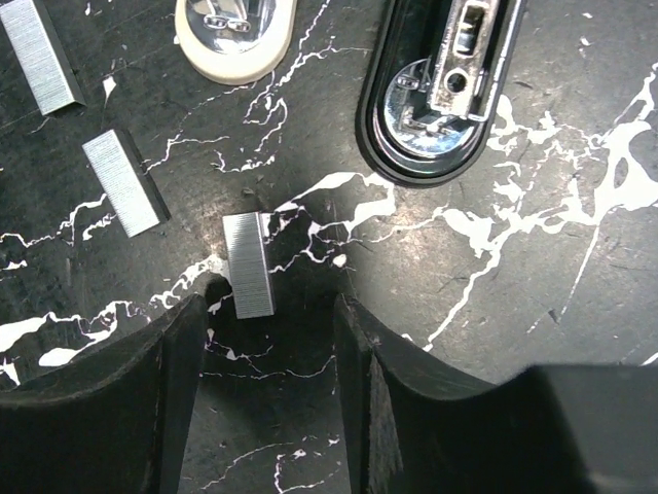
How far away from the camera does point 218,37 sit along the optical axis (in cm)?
13.5

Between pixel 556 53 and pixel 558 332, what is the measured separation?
91 mm

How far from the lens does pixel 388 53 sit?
13.8 centimetres

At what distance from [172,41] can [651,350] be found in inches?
7.55

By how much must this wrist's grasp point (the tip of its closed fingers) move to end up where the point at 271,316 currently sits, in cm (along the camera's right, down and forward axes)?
(0.1, 0.5, 0.8)

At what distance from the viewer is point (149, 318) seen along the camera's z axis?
15.5cm

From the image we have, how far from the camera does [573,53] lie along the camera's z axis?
147 millimetres

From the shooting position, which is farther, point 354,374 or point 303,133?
point 303,133

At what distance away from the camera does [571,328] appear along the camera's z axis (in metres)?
0.158

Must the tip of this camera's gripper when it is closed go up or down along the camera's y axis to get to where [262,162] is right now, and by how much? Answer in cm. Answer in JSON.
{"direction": "up", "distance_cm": 4.8}

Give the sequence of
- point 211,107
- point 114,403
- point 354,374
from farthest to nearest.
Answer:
point 211,107
point 354,374
point 114,403

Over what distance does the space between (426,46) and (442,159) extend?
0.034 metres

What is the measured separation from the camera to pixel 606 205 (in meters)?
0.153

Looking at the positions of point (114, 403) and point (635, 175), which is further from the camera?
point (635, 175)

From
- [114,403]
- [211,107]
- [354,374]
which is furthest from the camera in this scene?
[211,107]

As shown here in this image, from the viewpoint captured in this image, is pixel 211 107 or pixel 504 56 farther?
pixel 211 107

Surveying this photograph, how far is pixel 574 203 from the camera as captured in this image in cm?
15.3

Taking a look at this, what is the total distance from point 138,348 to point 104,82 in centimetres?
10.0

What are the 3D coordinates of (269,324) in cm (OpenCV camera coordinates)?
(-2.1, 2.7, 15.6)

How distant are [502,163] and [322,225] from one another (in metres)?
0.062

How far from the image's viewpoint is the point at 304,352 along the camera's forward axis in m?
0.158

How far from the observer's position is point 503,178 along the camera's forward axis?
0.151 m

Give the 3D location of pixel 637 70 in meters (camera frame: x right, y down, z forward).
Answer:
(0.096, -0.055, 0.148)

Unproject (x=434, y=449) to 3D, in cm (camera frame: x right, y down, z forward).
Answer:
(1.3, 2.5, 5.5)

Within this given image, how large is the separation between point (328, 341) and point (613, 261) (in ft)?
0.323

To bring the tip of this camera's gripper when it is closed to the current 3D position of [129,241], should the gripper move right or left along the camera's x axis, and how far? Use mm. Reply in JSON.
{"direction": "left", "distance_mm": 50}

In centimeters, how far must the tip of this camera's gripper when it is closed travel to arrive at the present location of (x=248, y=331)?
1.6
